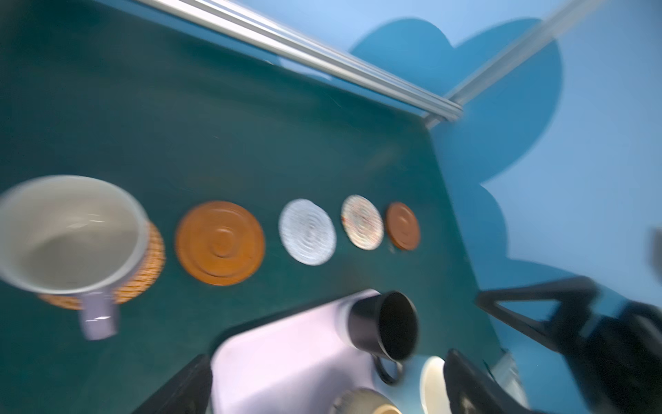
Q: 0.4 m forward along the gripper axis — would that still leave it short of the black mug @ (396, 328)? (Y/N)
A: N
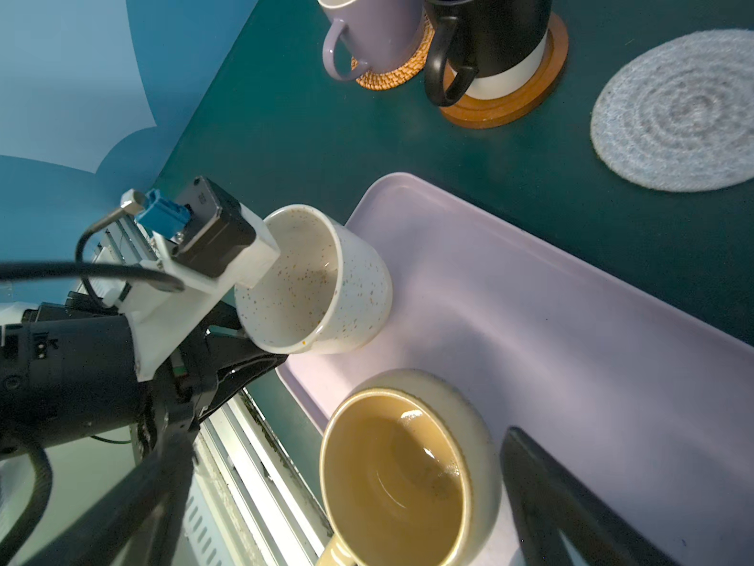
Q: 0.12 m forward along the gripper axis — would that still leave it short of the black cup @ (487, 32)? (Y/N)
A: Y
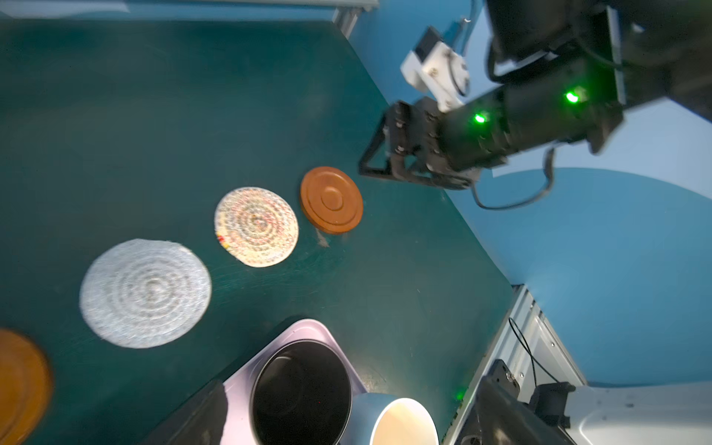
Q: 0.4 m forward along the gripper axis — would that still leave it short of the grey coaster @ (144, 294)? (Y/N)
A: N
